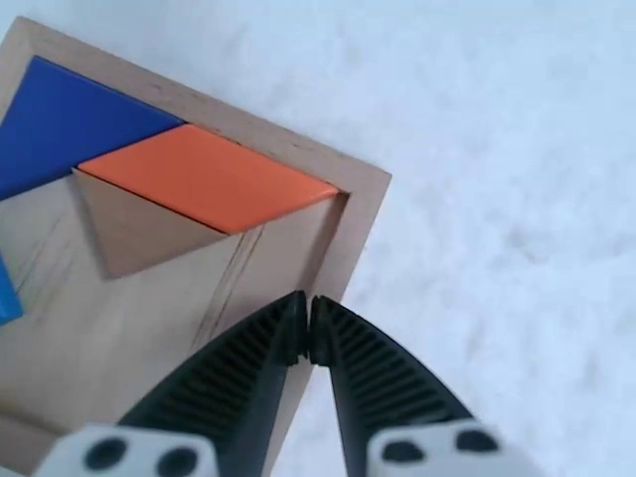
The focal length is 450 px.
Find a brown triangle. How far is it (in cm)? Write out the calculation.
Location: (140, 234)
Endpoints: (118, 275), (150, 202)
Apparent span = sqrt((150 - 118)^2 + (275 - 202)^2) = 80 px
True span: about 2.4 cm
Depth = focal length * true span / apparent span = 450 * 2.4 / 80 = 13.5 cm
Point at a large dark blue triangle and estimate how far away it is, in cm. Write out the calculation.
Location: (65, 119)
Endpoints: (47, 61), (90, 158)
Apparent span = sqrt((90 - 47)^2 + (158 - 61)^2) = 106 px
True span: about 3.1 cm
Depth = focal length * true span / apparent span = 450 * 3.1 / 106 = 13.2 cm
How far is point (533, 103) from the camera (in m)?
0.139
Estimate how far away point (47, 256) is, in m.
0.131
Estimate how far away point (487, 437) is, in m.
0.074
